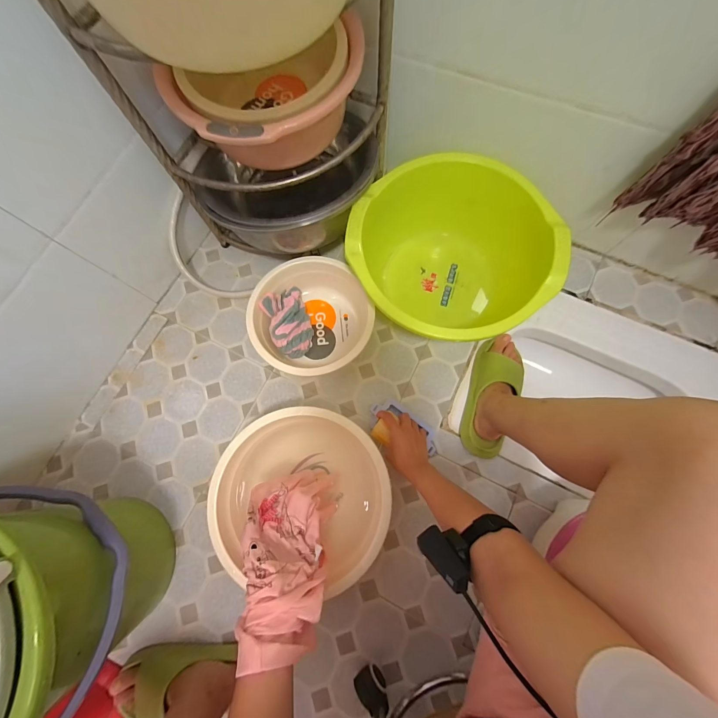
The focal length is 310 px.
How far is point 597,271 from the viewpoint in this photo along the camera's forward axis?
74.7 cm

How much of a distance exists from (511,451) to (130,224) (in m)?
0.926

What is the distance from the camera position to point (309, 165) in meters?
0.600

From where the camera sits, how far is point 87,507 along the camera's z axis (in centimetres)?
48.3

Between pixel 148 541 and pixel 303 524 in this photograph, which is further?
pixel 148 541

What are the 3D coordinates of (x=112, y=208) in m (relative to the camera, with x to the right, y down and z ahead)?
(-0.462, -0.281, 0.582)

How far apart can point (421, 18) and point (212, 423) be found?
89.9 centimetres

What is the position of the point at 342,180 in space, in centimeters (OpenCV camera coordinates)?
(-4.1, -43.3, 75.4)

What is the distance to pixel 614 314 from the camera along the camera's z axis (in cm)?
71.8

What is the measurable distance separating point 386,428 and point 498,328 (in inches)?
11.30

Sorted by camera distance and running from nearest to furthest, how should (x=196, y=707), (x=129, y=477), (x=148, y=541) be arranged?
(x=196, y=707), (x=148, y=541), (x=129, y=477)

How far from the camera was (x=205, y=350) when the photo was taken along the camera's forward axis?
0.747 meters

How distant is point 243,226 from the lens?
23.15 inches

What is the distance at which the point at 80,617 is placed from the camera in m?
0.422

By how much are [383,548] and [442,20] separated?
100.6cm

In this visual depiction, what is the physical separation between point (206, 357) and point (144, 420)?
19.5cm

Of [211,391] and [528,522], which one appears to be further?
[211,391]

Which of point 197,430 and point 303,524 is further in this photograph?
point 197,430

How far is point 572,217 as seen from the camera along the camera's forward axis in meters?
0.737

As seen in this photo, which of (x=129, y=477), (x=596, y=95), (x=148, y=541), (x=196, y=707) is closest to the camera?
(x=196, y=707)

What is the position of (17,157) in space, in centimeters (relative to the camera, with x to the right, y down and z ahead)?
(-49.3, -29.1, 44.9)

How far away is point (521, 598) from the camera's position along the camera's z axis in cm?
28.7

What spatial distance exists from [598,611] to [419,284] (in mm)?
647
